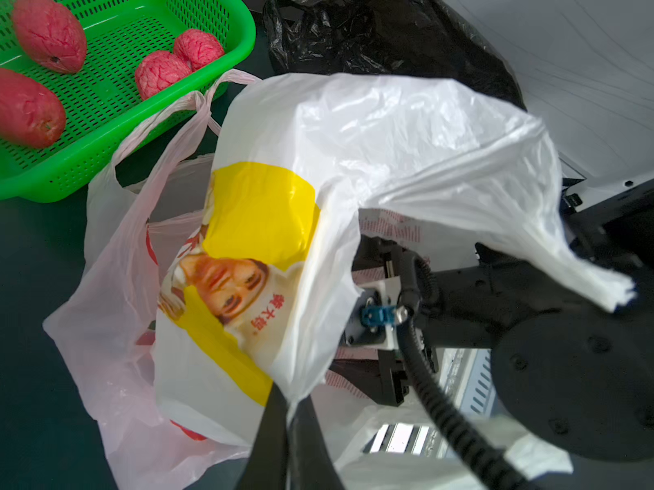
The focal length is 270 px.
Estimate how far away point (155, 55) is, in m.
0.331
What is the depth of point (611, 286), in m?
0.105
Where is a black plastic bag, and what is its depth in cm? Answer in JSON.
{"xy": [310, 48], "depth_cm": 41.0}
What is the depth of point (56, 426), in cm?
26.9
